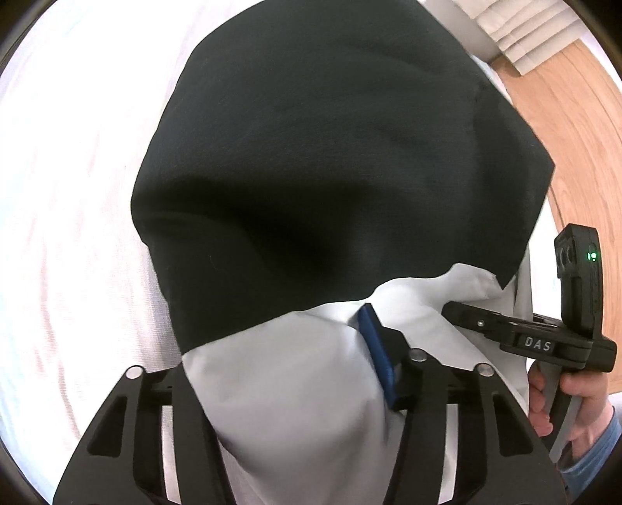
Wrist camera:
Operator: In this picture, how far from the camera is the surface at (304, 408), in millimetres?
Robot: 66 millimetres.
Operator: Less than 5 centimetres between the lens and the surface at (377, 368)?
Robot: Nope.
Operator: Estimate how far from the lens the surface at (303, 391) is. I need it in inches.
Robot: 2.8 inches.
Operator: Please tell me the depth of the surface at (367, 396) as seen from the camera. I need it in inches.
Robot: 2.8 inches.
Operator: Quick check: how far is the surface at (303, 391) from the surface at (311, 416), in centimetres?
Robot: 0.9 centimetres.
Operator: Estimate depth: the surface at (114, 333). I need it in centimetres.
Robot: 9.8 centimetres.
